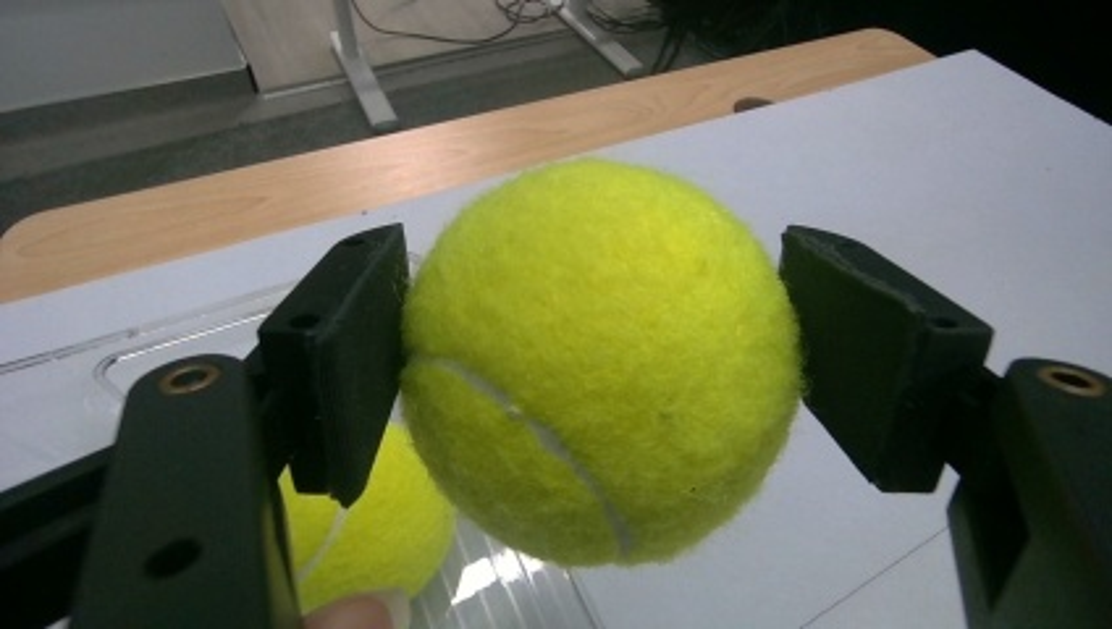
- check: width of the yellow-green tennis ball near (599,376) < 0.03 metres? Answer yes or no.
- no
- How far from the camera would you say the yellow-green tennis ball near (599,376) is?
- Its depth is about 8.1 centimetres.
